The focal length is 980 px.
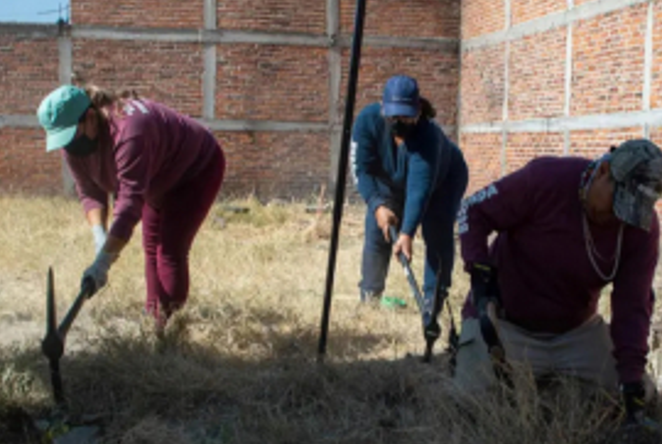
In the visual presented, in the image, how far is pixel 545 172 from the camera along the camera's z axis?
3.63 meters

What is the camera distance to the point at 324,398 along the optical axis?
12.4 feet

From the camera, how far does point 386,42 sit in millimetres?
16791

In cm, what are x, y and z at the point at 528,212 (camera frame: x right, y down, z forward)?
(74, -4, 364)

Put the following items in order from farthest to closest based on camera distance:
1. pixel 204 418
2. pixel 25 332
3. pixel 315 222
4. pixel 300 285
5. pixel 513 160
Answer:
pixel 513 160
pixel 315 222
pixel 300 285
pixel 25 332
pixel 204 418

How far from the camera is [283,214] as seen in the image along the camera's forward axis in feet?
41.0

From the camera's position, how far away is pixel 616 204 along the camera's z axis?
3.23 meters

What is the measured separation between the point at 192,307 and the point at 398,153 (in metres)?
1.44

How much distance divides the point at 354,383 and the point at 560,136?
1008 centimetres

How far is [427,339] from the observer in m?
4.44

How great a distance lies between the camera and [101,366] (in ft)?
13.7

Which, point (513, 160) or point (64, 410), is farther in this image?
point (513, 160)

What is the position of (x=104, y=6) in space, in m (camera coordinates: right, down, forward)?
(-3.63, -3.46, 16.37)

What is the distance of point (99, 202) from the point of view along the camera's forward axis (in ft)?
15.7

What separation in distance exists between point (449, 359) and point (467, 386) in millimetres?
720

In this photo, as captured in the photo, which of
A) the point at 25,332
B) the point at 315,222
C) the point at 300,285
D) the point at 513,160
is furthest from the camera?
the point at 513,160

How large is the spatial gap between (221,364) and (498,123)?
1170 cm

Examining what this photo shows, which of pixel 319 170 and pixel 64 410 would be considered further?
pixel 319 170

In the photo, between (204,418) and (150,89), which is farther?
(150,89)

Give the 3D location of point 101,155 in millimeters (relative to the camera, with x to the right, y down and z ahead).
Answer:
(-1062, -303, 4688)

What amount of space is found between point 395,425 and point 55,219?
27.8ft

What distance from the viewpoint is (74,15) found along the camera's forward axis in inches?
642

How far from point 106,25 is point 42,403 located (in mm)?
13432
